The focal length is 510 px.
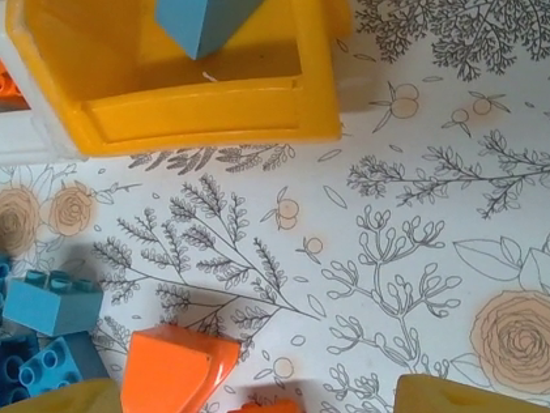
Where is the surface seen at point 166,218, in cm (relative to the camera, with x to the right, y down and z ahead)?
(-5.3, 0.6, 24.9)

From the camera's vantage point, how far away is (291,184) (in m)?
0.230

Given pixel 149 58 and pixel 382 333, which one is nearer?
pixel 382 333

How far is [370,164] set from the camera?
221mm

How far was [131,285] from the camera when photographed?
0.251 meters

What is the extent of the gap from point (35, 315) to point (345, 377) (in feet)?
0.464

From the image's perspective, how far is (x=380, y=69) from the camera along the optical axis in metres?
0.223

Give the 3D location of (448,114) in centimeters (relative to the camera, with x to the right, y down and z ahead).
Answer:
(7.1, -3.8, 21.3)

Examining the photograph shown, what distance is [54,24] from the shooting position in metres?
0.202

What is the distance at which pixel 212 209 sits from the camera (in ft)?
0.792

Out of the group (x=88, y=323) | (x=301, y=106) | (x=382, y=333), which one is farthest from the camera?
(x=88, y=323)

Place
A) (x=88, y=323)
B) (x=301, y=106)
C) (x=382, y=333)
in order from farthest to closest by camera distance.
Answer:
(x=88, y=323) → (x=382, y=333) → (x=301, y=106)

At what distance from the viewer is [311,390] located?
0.218m

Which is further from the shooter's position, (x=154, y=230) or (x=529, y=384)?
(x=154, y=230)

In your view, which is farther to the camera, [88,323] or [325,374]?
[88,323]

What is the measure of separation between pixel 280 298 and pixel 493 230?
9.2 cm

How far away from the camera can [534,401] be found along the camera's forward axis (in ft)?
0.630

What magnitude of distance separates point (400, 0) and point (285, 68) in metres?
0.058

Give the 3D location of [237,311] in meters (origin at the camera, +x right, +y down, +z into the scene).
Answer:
(-0.017, 0.048, 0.232)

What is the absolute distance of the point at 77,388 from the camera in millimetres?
84

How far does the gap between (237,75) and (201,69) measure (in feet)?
0.062

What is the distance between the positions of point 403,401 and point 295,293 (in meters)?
0.135

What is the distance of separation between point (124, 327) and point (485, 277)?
0.167 metres
